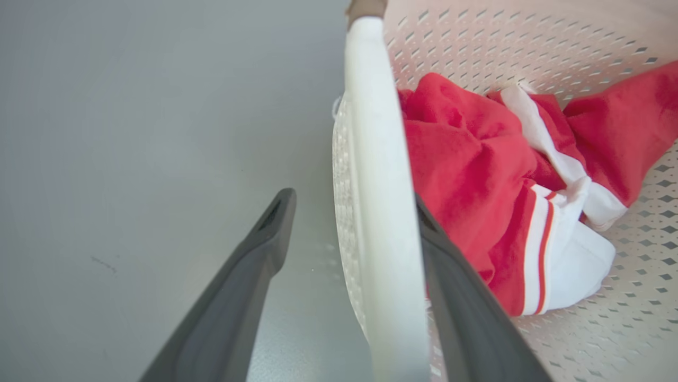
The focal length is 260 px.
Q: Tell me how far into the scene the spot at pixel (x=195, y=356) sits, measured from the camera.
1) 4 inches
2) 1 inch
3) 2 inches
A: 3)
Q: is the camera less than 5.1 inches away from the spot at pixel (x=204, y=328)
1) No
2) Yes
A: 2)
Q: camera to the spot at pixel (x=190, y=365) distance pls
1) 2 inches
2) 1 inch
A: 1)
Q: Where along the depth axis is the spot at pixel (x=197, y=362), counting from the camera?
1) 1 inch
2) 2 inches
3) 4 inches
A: 2)
